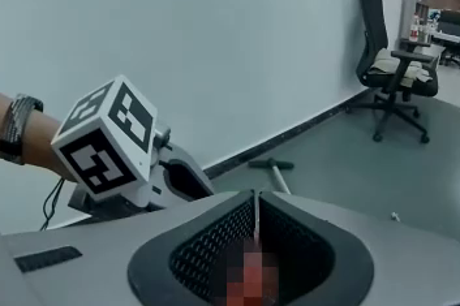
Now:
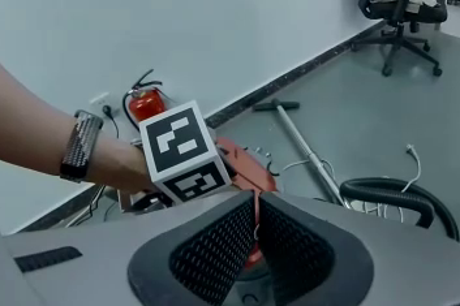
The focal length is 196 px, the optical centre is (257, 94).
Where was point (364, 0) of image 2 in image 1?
[362, 69]
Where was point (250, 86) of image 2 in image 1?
[248, 143]
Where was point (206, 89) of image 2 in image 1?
[207, 143]
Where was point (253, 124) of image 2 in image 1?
[248, 180]
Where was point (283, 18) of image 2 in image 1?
[287, 83]
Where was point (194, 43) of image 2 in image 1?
[203, 100]
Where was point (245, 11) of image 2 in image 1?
[254, 74]
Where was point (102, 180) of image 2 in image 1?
moved
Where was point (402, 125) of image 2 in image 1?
[388, 192]
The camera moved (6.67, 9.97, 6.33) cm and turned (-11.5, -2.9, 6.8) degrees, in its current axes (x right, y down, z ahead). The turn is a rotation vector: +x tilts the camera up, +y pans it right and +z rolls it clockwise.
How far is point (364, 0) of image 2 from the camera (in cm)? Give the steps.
Match in image 1: (362, 69)
Lens distortion: too large to triangulate
Depth ≈ 113.0 cm
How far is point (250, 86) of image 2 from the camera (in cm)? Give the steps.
Match in image 1: (248, 143)
Lens distortion: small
Corrected for the turn = (248, 143) rotated by (11.5, 2.9, -6.8) degrees = (261, 103)
Shift in y = 103 - 86 = 17 px
Pixels from centre = 103 - 94 = 9 px
Depth = (focal length * move down - pixels from centre * move ahead) / shift = (196 * 9.97 - 9 * 6.33) / 17 = (1954.12 - 56.97) / 17 = 1897.15 / 17 = 111.6 cm
